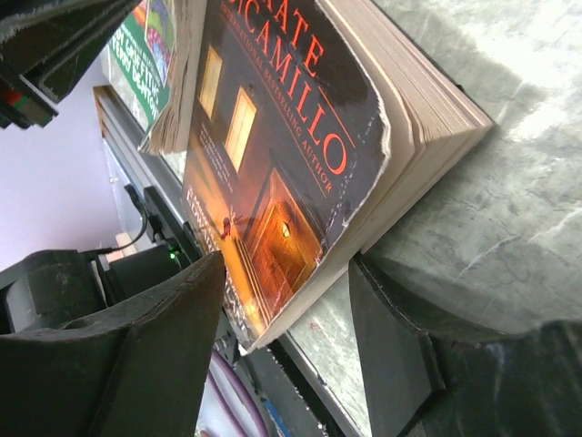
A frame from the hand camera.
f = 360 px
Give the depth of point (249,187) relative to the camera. 168 mm
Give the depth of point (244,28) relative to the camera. 137 mm
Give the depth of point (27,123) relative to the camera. 161 mm
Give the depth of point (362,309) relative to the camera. 116 mm
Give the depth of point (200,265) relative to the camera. 123 mm
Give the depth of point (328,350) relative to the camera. 192 mm
